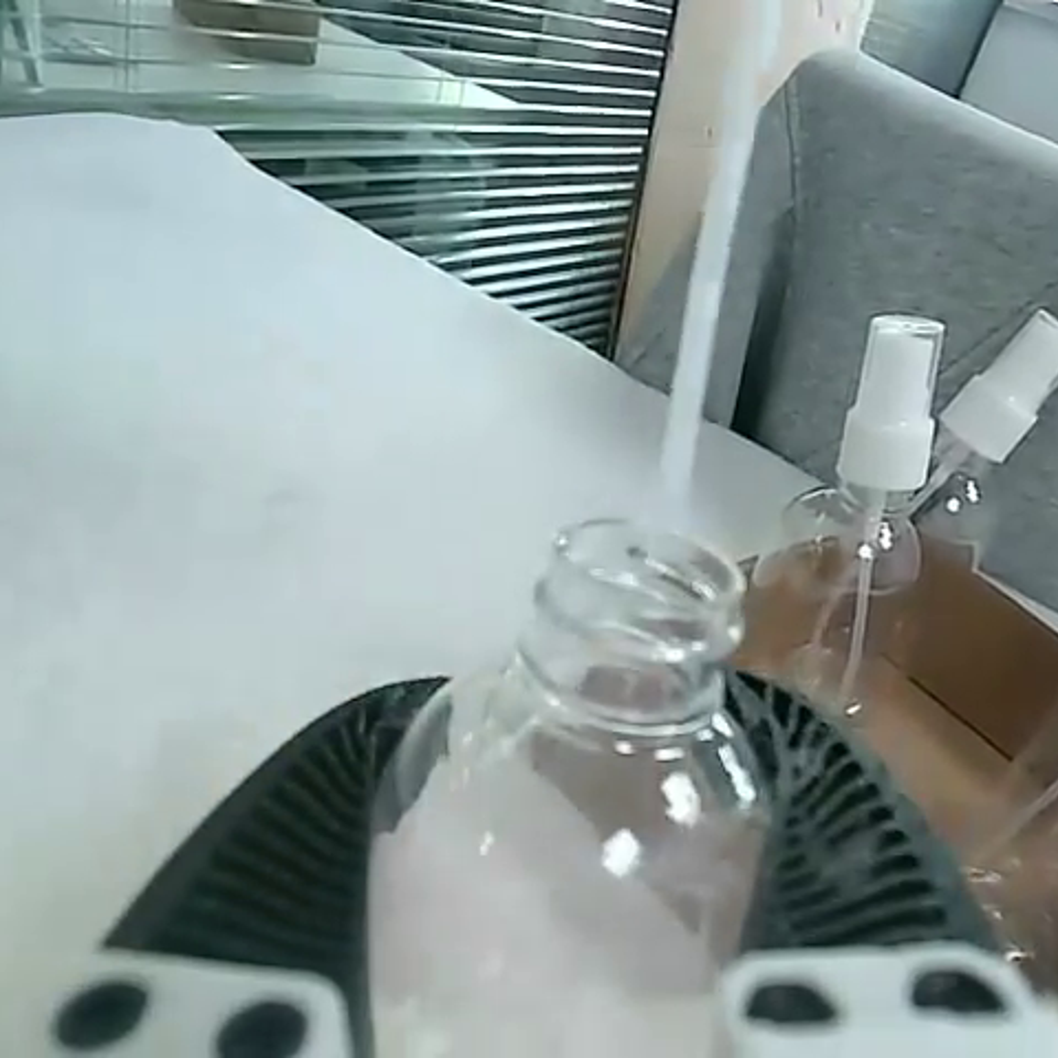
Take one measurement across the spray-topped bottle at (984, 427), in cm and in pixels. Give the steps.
Physical size ≈ 2.1 cm
Opposite edges: (947, 408), (1017, 444)
Size in the image = √((1017 - 947)² + (444 - 408)²) = 79 px
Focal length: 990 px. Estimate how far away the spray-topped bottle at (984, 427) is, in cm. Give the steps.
Distance from the camera = focal length × physical size / size in the image = 990 × 2.1 / 79 = 26.3 cm
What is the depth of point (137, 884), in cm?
23.2
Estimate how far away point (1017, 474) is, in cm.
42.3
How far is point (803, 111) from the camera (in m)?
0.459
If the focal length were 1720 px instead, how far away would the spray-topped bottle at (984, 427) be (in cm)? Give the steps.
Distance from the camera = focal length × physical size / size in the image = 1720 × 2.1 / 79 = 45.7 cm
